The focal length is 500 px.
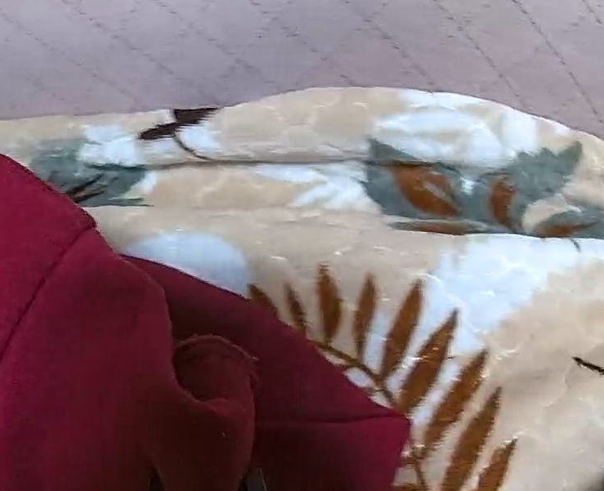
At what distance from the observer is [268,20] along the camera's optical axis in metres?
0.256

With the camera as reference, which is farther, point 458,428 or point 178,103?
point 178,103

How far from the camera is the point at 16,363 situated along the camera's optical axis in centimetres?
12.9

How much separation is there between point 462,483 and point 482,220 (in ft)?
0.456

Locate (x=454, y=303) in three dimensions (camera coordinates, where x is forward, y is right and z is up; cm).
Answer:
(21.1, 6.6, -2.2)

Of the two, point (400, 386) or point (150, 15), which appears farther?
point (150, 15)

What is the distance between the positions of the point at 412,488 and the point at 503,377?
62mm

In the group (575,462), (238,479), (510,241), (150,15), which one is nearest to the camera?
(238,479)

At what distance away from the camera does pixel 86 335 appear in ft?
0.455

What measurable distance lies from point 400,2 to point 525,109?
0.275 ft

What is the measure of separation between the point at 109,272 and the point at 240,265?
0.266ft

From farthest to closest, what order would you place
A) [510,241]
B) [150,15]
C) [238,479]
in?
[150,15], [510,241], [238,479]

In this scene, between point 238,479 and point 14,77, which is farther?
point 14,77

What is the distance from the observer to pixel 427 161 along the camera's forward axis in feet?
0.841

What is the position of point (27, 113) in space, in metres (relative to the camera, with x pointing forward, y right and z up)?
(0.308, -0.183, 0.102)

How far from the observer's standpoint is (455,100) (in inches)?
9.92

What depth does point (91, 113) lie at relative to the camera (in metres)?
0.303

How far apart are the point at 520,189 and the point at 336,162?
0.319 feet

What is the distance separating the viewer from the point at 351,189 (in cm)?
26.4

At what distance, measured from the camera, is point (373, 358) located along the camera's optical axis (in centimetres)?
21.5

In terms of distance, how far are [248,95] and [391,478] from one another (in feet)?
0.688

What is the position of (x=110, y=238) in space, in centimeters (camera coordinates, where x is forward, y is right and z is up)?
(24.7, -9.7, 0.5)

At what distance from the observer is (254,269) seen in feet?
0.744
